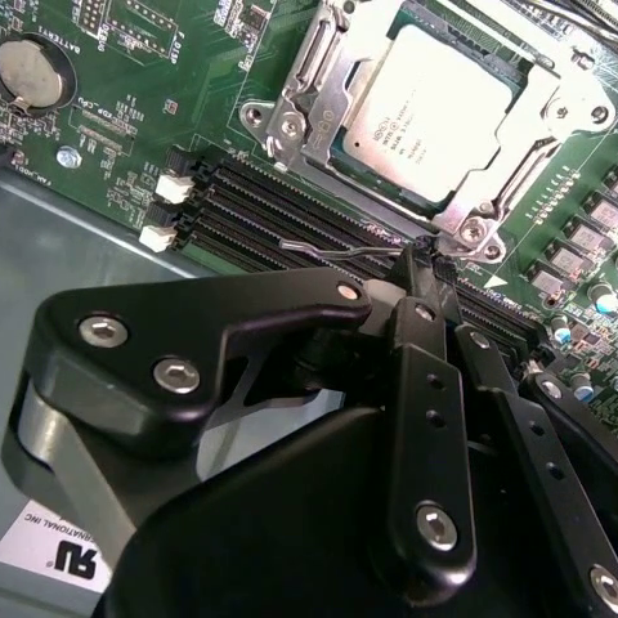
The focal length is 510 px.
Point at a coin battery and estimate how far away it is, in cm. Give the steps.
Pixel: (32, 71)
Edge pixels: (0, 86), (66, 58)
Size in the image = √((66 - 0)² + (86 - 58)²) = 72 px
Physical size ≈ 2.3 cm
Distance = focal length × physical size / size in the image = 510 × 2.3 / 72 = 16.3 cm
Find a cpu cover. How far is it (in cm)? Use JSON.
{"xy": [309, 63], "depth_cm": 15.0}
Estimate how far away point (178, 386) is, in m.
0.069
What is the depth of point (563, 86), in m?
0.151
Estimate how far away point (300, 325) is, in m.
0.098
